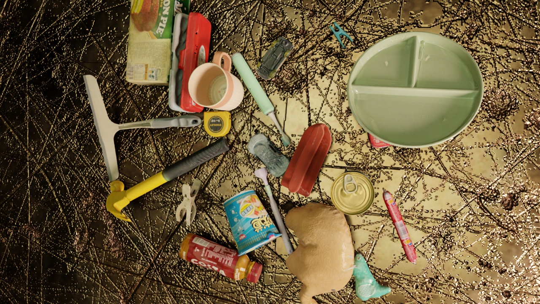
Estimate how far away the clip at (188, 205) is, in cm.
84.5
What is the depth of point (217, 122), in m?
0.814
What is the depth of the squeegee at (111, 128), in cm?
86.4
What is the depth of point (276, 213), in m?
0.792
